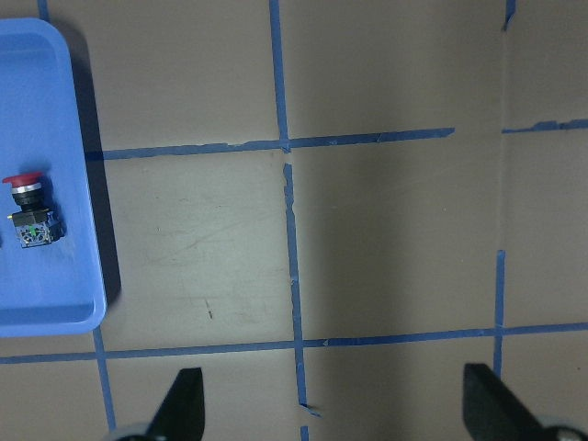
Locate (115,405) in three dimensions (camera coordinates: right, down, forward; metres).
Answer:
(-0.226, 0.229, 0.531)

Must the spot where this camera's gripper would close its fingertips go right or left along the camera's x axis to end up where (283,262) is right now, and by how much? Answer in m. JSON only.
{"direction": "left", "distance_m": 0.028}

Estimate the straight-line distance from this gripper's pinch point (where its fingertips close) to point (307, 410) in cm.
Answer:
41.2

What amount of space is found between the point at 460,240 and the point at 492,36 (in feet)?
0.72

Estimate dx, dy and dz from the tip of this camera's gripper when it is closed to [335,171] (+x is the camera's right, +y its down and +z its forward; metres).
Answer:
(0.031, -0.114, 0.314)

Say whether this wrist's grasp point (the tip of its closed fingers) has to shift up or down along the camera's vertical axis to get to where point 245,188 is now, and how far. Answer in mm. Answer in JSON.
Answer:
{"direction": "up", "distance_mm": 95}

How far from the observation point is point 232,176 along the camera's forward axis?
1.559 feet

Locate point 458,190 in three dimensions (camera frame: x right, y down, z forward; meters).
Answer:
(0.182, -0.035, 0.478)

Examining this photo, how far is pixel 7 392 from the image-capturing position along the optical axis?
0.53 meters

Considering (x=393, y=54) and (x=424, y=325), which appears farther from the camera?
(x=424, y=325)

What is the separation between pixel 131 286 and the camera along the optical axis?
501mm

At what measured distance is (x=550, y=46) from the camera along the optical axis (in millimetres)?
448

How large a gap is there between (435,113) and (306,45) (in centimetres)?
15.7

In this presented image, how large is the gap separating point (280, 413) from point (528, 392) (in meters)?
0.31

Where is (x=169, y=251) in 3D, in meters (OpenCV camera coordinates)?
(-0.147, 0.034, 0.492)

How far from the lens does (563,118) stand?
462mm

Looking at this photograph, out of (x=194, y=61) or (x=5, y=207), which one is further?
(x=5, y=207)

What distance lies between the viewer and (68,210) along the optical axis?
0.48 m

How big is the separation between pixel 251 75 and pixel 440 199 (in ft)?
0.82

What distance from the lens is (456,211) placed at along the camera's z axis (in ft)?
1.58

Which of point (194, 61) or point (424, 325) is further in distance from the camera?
point (424, 325)

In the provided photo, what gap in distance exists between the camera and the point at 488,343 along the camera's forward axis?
51.4cm

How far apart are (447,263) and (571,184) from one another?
0.16 metres

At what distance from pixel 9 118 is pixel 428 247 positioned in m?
0.49

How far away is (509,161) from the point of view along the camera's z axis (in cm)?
47.1
